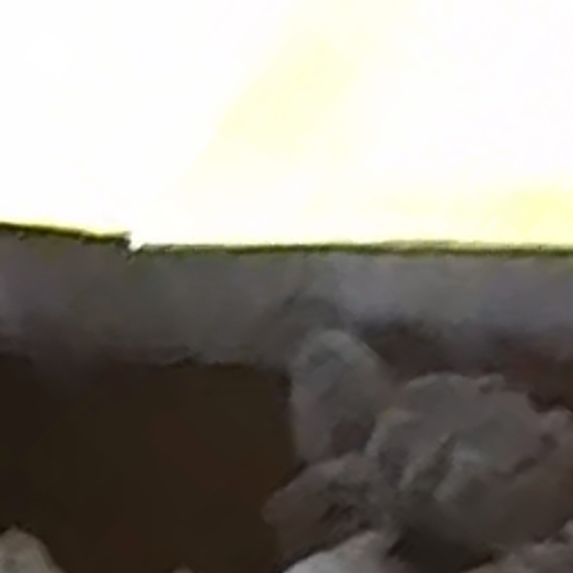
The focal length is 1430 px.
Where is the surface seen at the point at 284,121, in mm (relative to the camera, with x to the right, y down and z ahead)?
(-2, -117, 1012)

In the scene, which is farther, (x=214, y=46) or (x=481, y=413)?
(x=214, y=46)

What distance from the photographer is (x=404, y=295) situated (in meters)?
0.959

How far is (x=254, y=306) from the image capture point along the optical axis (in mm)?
1002

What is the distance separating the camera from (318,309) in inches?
39.97

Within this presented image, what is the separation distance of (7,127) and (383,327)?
0.941ft

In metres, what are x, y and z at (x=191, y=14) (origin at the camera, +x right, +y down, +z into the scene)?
(-0.062, -0.179, 0.932)

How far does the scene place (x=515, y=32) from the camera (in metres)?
1.048

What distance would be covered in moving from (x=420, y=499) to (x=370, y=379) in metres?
0.091

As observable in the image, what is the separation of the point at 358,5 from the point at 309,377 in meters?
0.286

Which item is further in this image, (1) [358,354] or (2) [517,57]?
(2) [517,57]

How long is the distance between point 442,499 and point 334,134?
0.332m

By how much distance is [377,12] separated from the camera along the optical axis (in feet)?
3.282

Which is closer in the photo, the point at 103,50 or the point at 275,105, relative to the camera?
the point at 103,50

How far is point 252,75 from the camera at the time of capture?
3.230 feet

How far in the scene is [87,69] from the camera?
89.4cm

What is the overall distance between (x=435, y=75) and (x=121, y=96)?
25.1cm

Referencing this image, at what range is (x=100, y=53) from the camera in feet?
2.947

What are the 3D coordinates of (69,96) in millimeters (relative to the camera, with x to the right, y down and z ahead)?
(-137, -120, 892)

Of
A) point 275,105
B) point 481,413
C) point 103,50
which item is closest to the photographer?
point 481,413

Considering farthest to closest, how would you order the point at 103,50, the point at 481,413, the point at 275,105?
1. the point at 275,105
2. the point at 103,50
3. the point at 481,413

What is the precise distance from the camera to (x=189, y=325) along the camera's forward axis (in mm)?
990

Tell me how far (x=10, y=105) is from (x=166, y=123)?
0.137 m
